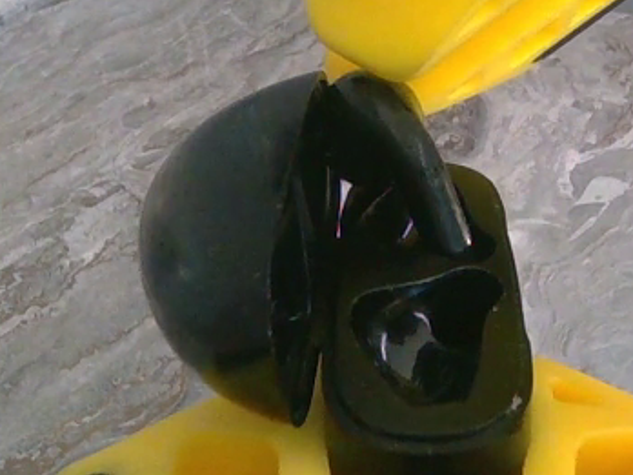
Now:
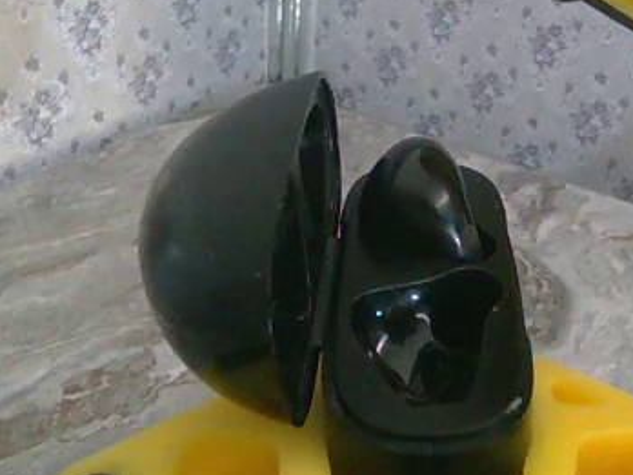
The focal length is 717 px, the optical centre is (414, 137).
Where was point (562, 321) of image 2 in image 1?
[479, 130]
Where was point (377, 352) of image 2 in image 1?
on the gripper
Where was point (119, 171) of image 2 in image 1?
[0, 67]
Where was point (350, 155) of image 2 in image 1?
[247, 4]
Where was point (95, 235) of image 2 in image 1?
out of view
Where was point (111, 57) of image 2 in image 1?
out of view
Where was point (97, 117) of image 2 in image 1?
out of view
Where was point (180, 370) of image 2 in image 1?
[95, 251]
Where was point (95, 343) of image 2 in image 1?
[2, 242]
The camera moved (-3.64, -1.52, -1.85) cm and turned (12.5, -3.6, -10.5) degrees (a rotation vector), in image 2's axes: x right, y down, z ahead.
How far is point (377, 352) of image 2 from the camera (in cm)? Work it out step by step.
Match in image 1: it moves with the camera, so can't triangulate
Depth by eye ≈ 7.0 cm
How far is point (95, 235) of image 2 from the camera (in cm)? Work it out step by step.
Match in image 1: out of view, so can't triangulate
Depth by eye ≈ 50.4 cm
